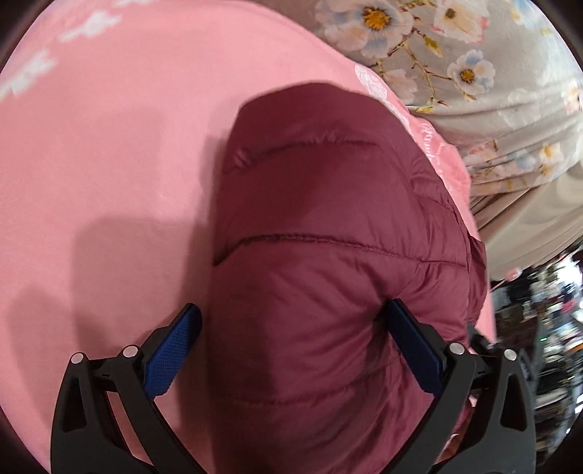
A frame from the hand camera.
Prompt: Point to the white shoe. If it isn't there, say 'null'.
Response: null

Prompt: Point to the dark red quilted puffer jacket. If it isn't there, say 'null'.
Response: 328,233

